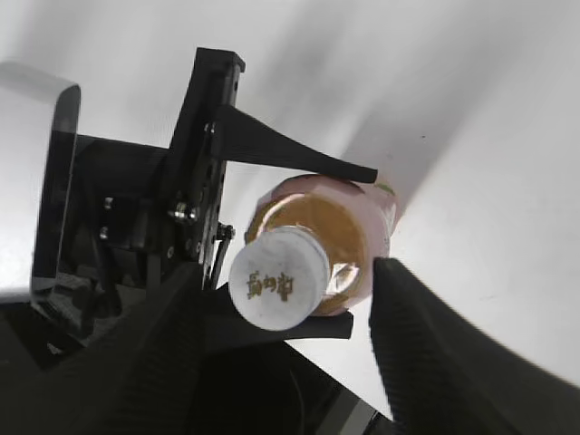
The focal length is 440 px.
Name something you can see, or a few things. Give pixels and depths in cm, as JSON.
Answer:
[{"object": "cap", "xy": [278, 287], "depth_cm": 13.6}]

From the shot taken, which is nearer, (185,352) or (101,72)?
(185,352)

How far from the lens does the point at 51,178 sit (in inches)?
5.44

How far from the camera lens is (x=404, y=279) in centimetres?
10.3

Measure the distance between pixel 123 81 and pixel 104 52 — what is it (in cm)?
3.2

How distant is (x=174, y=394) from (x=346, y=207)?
0.104 m

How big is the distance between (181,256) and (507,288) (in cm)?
24.2

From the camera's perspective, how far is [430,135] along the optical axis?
0.328m

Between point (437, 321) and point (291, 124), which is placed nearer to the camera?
point (437, 321)

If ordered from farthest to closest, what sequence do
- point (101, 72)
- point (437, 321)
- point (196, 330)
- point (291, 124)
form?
point (101, 72) > point (291, 124) > point (196, 330) > point (437, 321)

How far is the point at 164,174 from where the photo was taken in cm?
18.8

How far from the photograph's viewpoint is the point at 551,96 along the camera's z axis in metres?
0.302

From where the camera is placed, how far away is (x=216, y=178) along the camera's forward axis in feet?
0.689

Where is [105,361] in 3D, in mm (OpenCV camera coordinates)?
(-31, 27, 74)

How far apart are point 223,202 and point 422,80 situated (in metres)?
0.190

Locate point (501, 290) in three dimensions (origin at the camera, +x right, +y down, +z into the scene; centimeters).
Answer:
(15.3, 6.5, 32.6)

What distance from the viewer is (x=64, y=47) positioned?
0.418m

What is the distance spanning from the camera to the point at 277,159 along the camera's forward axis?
0.630 feet
